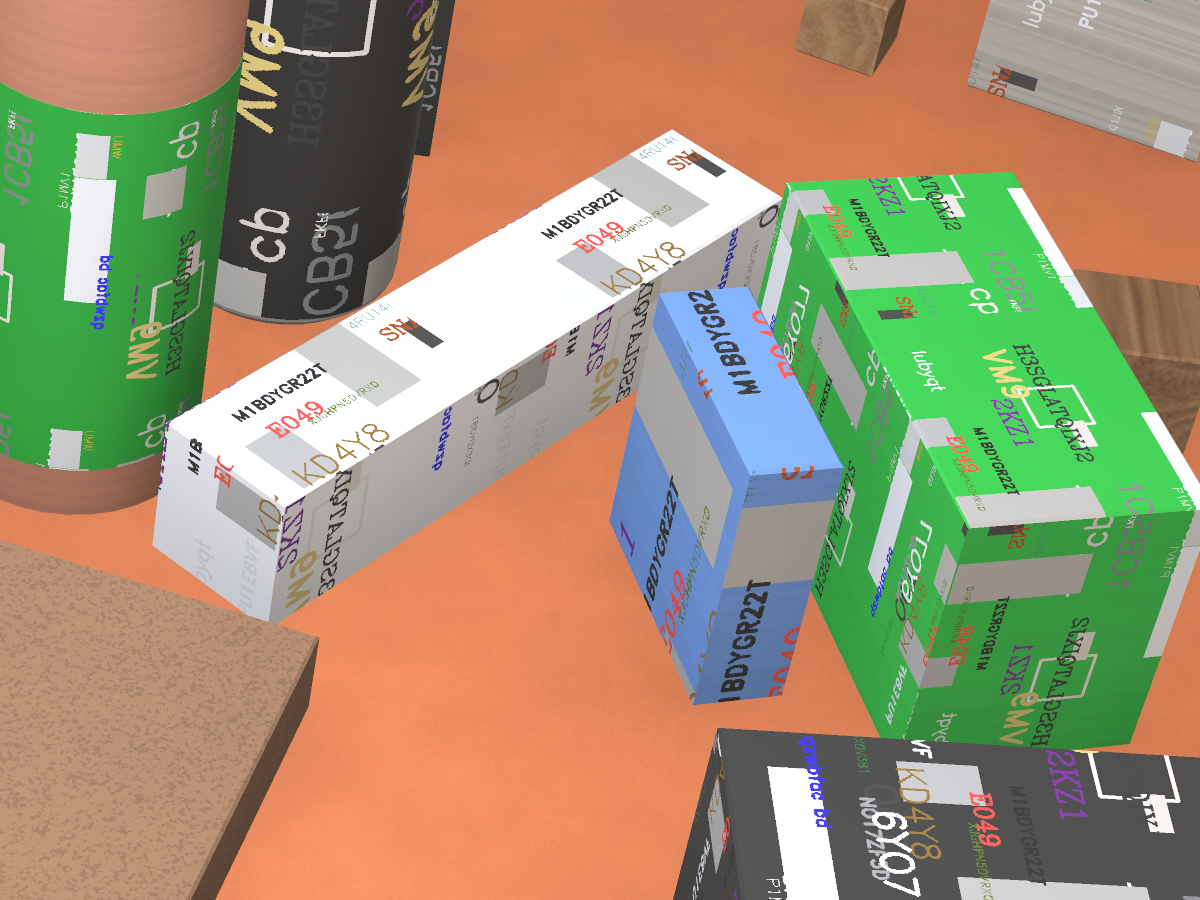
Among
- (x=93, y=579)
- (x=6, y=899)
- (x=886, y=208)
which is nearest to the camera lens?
(x=6, y=899)

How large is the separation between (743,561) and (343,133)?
0.546 feet

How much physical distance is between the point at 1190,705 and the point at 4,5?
34.8 cm

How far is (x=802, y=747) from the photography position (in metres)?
0.819

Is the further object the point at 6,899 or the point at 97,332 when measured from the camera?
the point at 97,332

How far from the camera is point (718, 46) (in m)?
1.135

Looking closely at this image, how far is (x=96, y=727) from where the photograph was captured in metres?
0.837

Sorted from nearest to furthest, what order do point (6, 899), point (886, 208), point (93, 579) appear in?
point (6, 899), point (93, 579), point (886, 208)

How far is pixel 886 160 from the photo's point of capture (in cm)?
110.3

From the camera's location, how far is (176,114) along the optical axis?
0.854 metres

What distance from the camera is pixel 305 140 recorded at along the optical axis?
3.125 feet

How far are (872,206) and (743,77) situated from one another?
0.627 feet

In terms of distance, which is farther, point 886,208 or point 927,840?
point 886,208

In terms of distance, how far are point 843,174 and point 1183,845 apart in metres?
0.332

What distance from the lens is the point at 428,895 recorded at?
848mm

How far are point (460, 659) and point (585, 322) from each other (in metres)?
0.101

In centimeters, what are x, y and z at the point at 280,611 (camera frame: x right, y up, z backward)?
(-7.9, -4.0, -90.5)

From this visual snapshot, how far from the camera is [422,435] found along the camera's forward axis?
3.001ft

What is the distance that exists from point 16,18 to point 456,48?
0.955 ft

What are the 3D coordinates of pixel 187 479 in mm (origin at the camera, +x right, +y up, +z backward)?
(-101, -7, -899)

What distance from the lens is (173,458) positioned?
89.9cm

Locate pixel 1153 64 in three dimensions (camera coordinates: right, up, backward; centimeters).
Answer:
(16.8, 11.7, -111.4)
